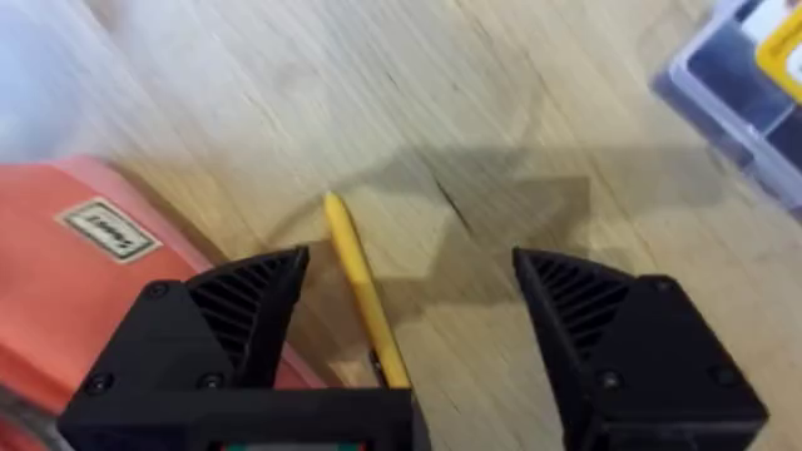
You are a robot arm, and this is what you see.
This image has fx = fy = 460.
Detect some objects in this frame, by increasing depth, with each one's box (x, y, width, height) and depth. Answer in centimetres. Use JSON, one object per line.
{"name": "clear plastic organizer box", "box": [654, 0, 148, 219], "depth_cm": 18.2}
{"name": "yellow pen", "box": [325, 193, 85, 195], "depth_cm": 22.7}

